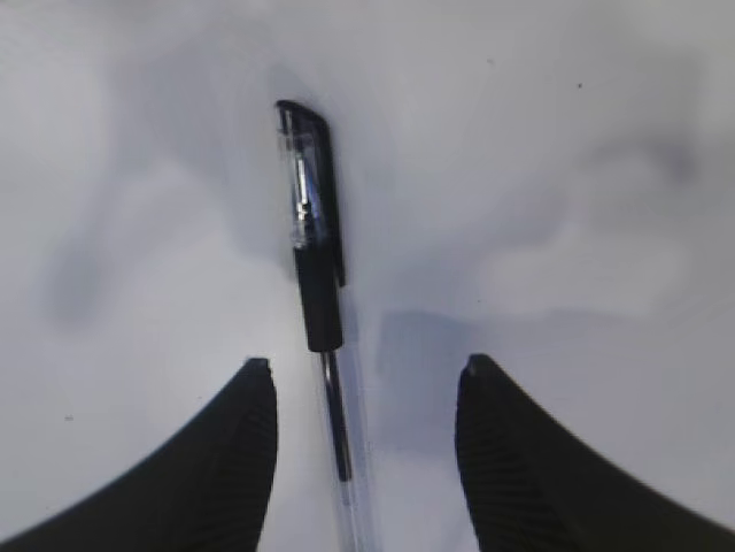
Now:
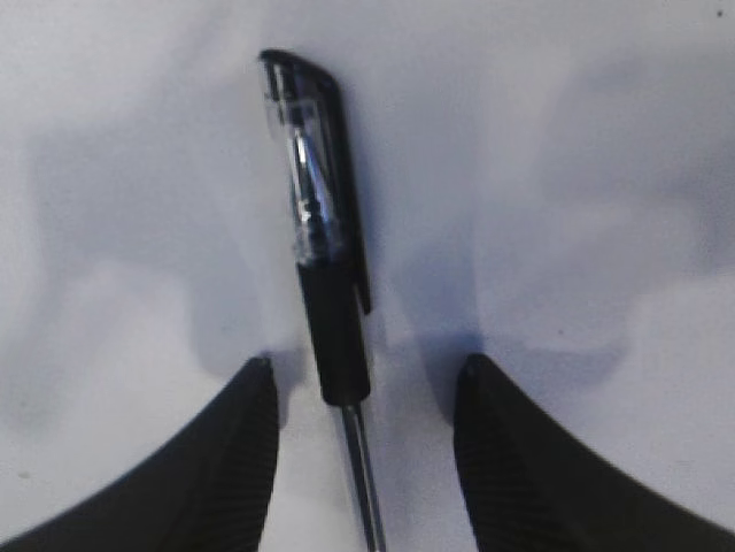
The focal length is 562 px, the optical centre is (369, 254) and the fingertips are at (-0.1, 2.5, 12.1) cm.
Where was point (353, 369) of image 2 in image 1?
[330, 325]
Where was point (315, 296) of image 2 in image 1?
[306, 271]
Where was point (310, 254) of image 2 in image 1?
[304, 240]
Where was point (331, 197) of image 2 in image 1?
[320, 201]
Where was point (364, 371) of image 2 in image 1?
[339, 328]
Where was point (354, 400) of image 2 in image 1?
[330, 348]
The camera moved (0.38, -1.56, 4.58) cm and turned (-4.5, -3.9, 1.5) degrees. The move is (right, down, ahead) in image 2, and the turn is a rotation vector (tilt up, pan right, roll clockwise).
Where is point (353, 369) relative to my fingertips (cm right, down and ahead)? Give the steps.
In image 1: (330, 325)
Lens distortion: small
With the camera's turn undone = (330, 325) rotated by (4.5, 3.9, -1.5) degrees = (370, 281)
Shift in y = 281 - 369 = -88 px
Pixels from centre = 281 - 254 = 27 px
Depth = (focal length × move down - pixels from centre × move ahead) / shift = (562 × (-1.56) - 27 × 4.58) / (-88) = (-876.72 - 123.66) / (-88) = -1000.38 / (-88) = 11.4 cm
Right of the camera = (x - centre x) × depth / focal length = (353 - 369) × 11.4 / 562 = -0.3 cm
Down from the camera = (y - centre y) × depth / focal length = (369 - 254) × 11.4 / 562 = 2.3 cm
From the fingertips = (right, down, depth) - fingertips = (-0.3, 2.3, 11.4) - (-0.1, 2.5, 12.1) = (-0.2, -0.2, -0.7) cm
Between the fingers? yes
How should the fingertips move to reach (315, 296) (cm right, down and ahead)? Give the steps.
In image 1: (306, 271)
Lens distortion: small
With the camera's turn undone = (306, 271) rotated by (4.5, 3.9, -1.5) degrees = (344, 228)
Shift in y = 228 - 296 = -68 px
Pixels from centre = 228 - 254 = -26 px
Depth = (focal length × move down - pixels from centre × move ahead) / shift = (562 × (-1.56) - (-26) × 4.58) / (-68) = (-876.72 - (-119.08)) / (-68) = -757.64 / (-68) = 11.1 cm
Right of the camera = (x - centre x) × depth / focal length = (315 - 369) × 11.1 / 562 = -1.1 cm
Down from the camera = (y - centre y) × depth / focal length = (296 - 254) × 11.1 / 562 = 0.8 cm
From the fingertips = (right, down, depth) - fingertips = (-1.1, 0.8, 11.1) - (-0.1, 2.5, 12.1) = (-1.0, -1.7, -1.0) cm
Between the fingers? no
